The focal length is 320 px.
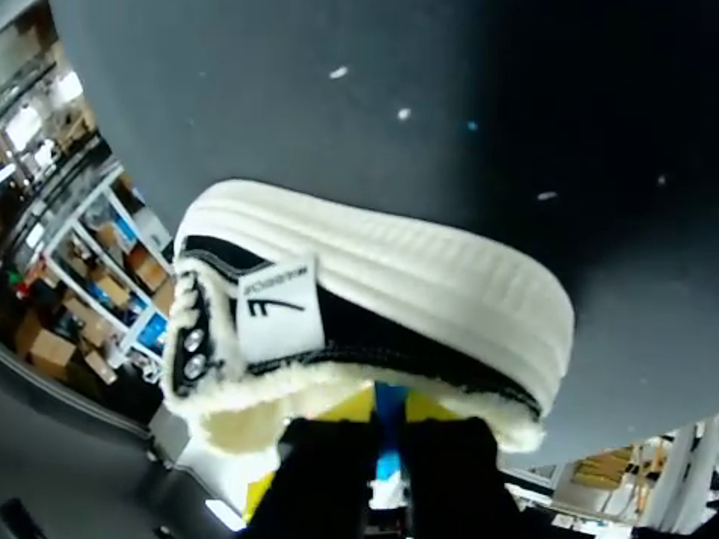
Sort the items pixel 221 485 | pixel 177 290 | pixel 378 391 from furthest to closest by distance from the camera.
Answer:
1. pixel 221 485
2. pixel 177 290
3. pixel 378 391

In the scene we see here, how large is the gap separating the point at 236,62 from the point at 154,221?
2548 mm

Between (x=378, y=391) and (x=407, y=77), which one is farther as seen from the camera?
(x=378, y=391)

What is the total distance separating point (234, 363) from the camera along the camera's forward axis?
108mm

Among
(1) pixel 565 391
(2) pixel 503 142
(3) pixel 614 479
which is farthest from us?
(3) pixel 614 479

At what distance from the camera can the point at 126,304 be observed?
7.912ft

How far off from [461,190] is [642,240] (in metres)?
0.06

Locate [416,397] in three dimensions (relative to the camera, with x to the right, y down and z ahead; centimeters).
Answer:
(1.6, 3.7, 8.5)

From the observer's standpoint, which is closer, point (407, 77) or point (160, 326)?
point (407, 77)

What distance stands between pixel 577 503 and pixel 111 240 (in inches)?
197.74

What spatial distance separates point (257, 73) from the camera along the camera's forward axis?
0.09m

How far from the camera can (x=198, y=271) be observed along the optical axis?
0.519 ft

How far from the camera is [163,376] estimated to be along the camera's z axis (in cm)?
11.7

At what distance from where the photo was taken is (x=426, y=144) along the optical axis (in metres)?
0.08

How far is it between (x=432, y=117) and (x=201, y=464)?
15.490ft

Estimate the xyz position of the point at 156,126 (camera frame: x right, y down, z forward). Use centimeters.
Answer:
(-14.9, -10.2, 17.8)

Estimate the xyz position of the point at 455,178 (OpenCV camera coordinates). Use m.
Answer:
(0.027, -0.026, 0.084)

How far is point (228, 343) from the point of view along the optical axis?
115 millimetres

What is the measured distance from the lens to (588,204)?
63 mm

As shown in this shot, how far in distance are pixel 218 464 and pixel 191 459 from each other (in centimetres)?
42.2

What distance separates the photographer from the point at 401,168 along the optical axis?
0.09 metres

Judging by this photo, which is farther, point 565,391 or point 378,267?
point 565,391

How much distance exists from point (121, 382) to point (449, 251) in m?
4.42
